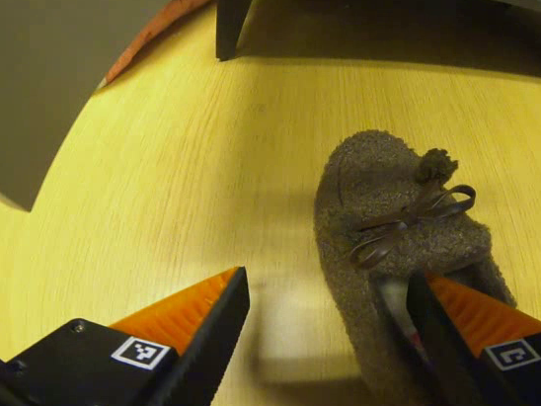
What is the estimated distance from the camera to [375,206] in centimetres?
19.8

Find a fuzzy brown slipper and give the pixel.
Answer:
(389, 212)

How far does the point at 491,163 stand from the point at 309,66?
22.3 centimetres

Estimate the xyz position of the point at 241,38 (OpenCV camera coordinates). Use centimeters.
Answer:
(-4.5, -23.1, 34.6)

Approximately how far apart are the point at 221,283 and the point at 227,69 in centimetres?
27.2

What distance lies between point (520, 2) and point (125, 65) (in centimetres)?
45.5

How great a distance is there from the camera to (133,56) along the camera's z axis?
358 millimetres

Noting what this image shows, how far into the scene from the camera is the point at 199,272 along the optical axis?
0.228m

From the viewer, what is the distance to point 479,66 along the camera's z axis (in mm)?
293

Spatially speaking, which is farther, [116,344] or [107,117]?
[107,117]

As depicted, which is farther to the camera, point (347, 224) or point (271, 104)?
point (271, 104)

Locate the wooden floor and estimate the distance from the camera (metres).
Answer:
(172, 183), 0.263 metres

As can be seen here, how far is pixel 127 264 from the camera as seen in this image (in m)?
0.235

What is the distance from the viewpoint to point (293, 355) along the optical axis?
0.196 meters

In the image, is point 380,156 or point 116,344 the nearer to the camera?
point 116,344

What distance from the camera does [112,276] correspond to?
0.758 feet

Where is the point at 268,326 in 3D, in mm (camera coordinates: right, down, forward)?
(-5, 98, 206)

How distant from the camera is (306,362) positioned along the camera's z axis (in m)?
0.192

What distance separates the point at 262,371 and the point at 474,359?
15.9 cm
